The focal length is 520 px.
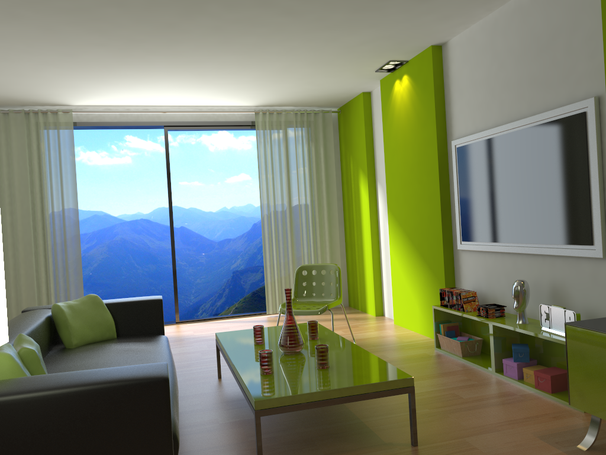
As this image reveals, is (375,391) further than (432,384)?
No

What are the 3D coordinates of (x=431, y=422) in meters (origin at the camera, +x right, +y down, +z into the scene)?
(0.71, 1.08, 2.91)

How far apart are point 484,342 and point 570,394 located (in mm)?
1657

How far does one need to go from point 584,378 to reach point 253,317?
460 centimetres

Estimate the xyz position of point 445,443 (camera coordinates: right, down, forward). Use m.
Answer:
(0.72, 1.08, 2.64)

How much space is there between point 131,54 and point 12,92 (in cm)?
178

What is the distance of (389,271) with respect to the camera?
5954 millimetres

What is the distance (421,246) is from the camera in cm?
500

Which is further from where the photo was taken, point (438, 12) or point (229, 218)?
point (229, 218)

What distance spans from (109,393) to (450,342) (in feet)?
10.1

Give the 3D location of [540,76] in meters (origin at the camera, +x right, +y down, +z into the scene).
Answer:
(1.58, -1.00, 3.49)

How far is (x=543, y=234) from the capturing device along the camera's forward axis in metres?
3.50

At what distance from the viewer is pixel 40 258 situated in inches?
232

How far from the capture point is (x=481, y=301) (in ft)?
14.0

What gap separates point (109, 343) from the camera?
12.0 feet

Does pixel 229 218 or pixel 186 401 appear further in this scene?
pixel 229 218

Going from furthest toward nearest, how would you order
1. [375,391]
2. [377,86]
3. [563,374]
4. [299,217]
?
[299,217] → [377,86] → [563,374] → [375,391]

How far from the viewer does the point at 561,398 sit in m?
3.11

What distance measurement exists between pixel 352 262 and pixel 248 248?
20.6 ft

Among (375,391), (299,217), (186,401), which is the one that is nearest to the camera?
(375,391)

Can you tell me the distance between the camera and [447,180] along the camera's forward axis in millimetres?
4627

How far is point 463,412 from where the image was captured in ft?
9.94

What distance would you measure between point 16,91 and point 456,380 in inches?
193
